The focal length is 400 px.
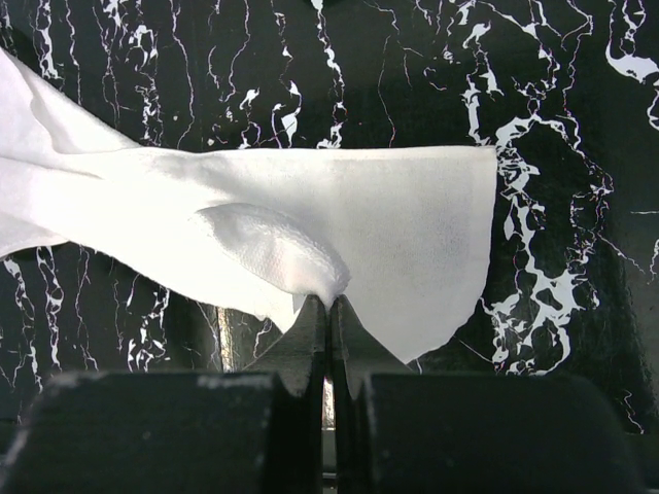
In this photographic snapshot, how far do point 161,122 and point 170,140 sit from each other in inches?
0.86

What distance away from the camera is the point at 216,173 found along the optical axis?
13.53 inches

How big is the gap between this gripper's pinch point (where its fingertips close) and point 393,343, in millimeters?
163

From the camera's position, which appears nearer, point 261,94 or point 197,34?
point 261,94

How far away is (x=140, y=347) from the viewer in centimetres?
38.6

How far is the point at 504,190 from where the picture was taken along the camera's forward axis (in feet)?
0.92

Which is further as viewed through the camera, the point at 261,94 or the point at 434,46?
the point at 261,94

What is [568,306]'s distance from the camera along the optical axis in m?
0.27

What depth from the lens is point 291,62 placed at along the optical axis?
0.34 metres

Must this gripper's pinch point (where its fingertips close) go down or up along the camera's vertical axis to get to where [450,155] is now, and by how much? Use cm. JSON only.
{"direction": "up", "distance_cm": 8.9}

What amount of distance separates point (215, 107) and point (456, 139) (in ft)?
0.70

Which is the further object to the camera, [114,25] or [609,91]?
[114,25]

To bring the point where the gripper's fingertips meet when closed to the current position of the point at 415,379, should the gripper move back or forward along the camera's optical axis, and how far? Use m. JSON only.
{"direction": "back", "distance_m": 0.114}

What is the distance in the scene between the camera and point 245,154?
13.54 inches

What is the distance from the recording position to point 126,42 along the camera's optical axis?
1.323 feet

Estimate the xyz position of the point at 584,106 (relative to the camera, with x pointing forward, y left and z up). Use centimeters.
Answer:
(26.6, -16.7, 9.7)

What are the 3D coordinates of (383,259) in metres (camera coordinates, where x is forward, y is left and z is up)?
(0.301, -0.037, -0.006)

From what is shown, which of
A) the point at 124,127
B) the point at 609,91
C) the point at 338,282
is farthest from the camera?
the point at 124,127

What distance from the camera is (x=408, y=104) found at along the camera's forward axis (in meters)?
0.30

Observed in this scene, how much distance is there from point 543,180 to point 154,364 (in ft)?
1.20

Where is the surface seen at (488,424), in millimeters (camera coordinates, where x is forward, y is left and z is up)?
(32, -12, -14)

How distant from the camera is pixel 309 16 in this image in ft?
1.10

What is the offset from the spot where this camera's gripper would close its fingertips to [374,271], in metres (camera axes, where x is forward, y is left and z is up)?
(0.153, -0.032, 0.005)

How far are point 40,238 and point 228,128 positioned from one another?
0.24m

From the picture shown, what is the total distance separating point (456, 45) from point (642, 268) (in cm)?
19.8

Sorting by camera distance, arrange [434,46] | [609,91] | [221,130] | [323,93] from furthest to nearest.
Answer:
[221,130] > [323,93] > [434,46] > [609,91]

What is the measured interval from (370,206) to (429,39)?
0.13m
